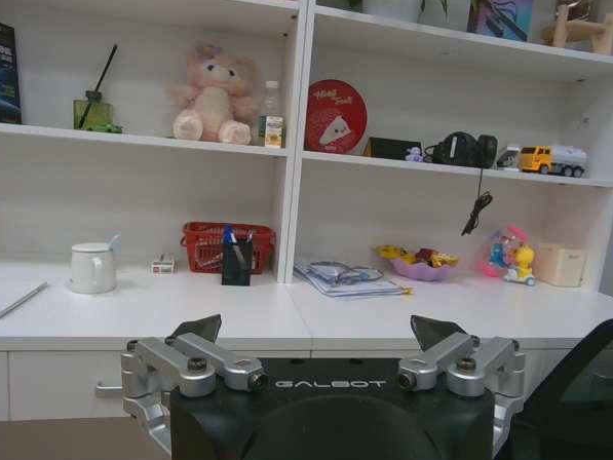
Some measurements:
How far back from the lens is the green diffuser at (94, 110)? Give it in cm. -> The green diffuser at (94, 110) sits about 106.7 cm away.
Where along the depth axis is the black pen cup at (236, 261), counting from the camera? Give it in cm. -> 98.3 cm.
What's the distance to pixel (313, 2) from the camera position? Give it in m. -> 0.952 m from the camera.
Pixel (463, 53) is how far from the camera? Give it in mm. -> I'd say 1164 mm.
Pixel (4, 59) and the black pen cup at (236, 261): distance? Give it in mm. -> approx 793 mm
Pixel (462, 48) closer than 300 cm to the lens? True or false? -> True.
